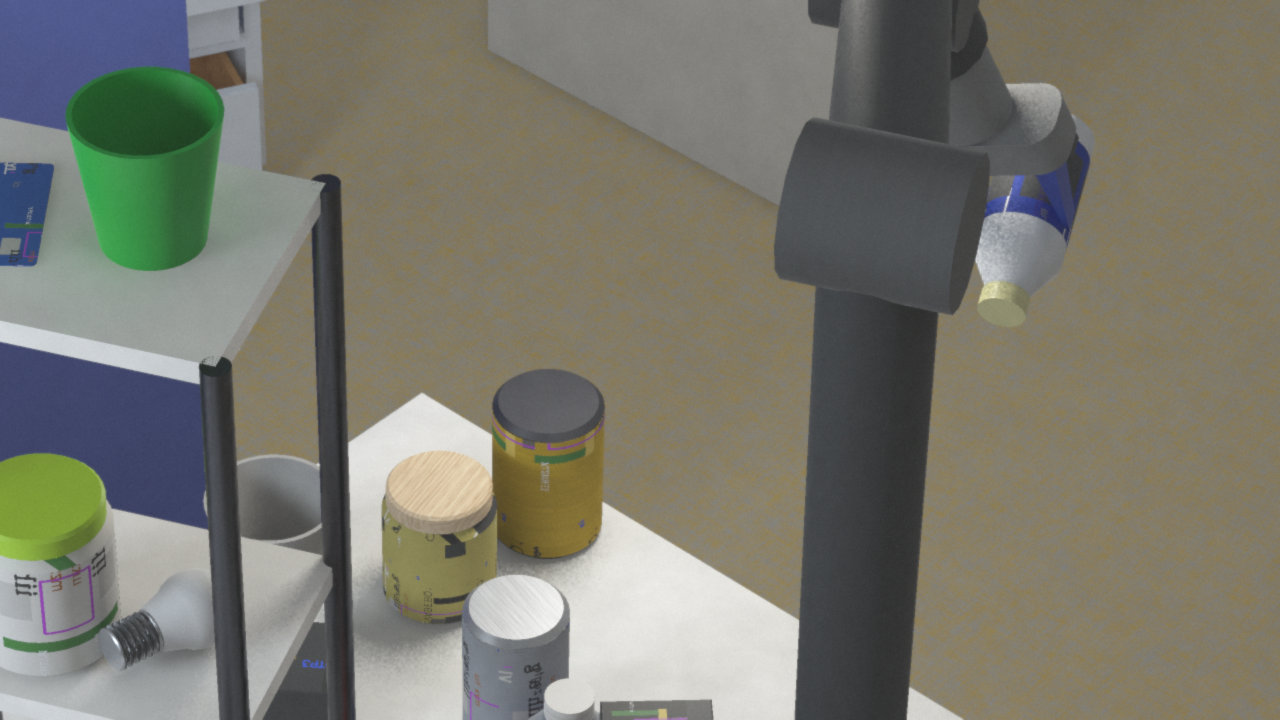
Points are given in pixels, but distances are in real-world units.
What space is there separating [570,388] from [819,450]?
1.989ft

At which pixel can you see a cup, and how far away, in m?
(148, 162), 1.928 m

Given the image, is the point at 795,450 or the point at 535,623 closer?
the point at 535,623

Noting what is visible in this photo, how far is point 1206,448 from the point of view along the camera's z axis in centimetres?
384.7

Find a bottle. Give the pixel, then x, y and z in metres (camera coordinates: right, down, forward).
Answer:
(1025,237), at (0.235, -0.075, 2.405)

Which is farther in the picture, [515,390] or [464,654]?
[515,390]

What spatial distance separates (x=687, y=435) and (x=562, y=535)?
1.236 m

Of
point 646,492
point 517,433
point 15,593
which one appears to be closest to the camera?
point 15,593

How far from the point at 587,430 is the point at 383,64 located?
1800 millimetres

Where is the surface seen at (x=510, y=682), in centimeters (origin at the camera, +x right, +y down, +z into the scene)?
(-7.9, 19.7, 240.8)

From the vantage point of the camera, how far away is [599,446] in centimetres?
258.9

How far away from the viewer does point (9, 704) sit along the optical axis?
2.127 meters

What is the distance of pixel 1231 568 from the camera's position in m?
3.713

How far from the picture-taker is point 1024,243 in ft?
7.890

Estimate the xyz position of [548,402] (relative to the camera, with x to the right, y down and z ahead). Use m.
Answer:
(-0.060, 0.028, 2.582)

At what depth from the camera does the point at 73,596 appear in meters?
2.097

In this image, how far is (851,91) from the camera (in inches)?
79.07

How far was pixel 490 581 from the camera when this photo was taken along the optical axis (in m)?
2.429

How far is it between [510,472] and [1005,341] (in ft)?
4.779
